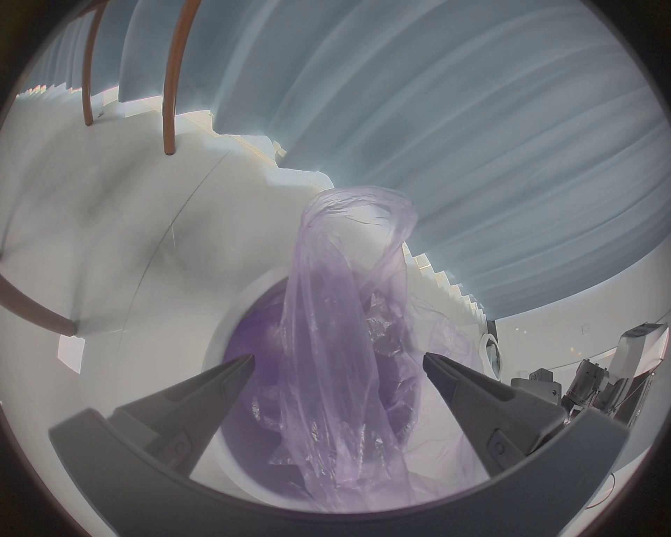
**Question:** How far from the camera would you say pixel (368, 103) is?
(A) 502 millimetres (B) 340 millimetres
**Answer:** (B)

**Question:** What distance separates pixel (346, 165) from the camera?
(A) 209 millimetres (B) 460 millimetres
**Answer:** (B)

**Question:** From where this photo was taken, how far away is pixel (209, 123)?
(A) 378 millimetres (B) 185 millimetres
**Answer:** (A)

